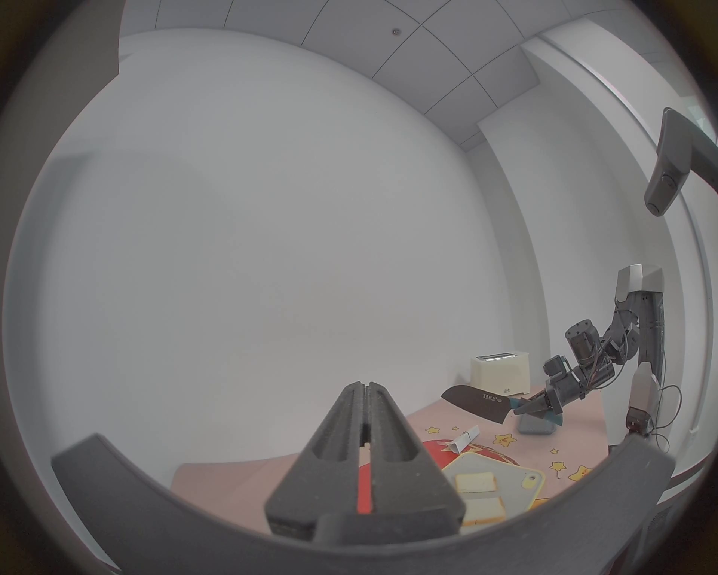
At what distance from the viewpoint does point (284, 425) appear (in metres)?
0.394

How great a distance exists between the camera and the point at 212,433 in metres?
0.302

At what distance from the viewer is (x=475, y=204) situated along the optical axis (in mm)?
1483

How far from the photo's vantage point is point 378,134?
0.892 metres

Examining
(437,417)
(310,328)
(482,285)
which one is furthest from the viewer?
(482,285)

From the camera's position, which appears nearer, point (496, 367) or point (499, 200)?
point (496, 367)

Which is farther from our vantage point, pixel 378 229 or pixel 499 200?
pixel 499 200

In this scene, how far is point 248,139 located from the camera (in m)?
0.483

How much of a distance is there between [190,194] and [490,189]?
7.573 feet

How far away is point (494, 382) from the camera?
1.982 feet

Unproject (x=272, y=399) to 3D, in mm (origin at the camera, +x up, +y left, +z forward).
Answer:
(-265, 206, 398)

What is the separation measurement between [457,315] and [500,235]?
1.248m

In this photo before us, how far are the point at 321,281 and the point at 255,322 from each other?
20.6cm

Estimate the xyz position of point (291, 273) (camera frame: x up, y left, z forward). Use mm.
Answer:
(34, 178, 495)

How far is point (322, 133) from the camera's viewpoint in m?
0.666

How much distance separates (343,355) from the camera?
0.526m

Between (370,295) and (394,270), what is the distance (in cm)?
15.3

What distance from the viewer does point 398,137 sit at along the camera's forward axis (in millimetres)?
1006

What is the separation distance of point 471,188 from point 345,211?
154.6 cm

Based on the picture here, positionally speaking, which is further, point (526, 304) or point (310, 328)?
point (526, 304)

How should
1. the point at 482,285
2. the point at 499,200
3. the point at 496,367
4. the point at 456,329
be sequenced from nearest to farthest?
the point at 496,367, the point at 456,329, the point at 482,285, the point at 499,200

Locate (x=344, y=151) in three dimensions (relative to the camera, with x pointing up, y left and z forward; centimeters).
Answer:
(56.4, 6.6, 71.1)

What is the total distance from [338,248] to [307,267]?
0.122m
